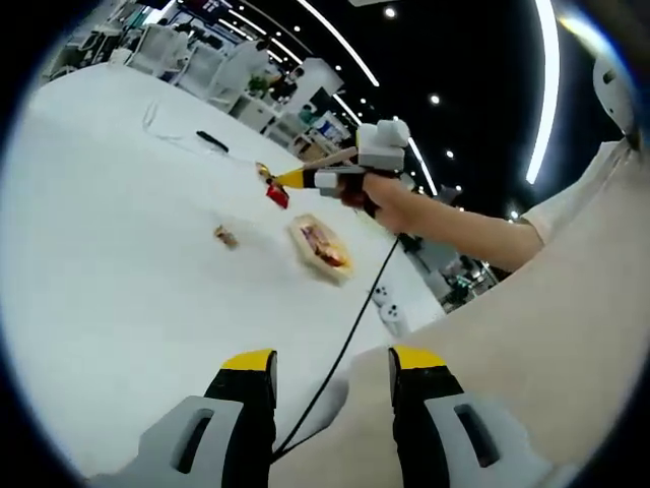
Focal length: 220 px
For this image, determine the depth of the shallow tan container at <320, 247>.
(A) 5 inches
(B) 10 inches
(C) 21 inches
C
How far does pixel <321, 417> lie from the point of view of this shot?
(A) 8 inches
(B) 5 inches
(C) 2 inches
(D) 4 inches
A
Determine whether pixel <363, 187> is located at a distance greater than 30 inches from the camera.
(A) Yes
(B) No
B
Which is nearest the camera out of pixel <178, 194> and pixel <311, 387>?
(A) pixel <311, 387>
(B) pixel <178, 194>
A
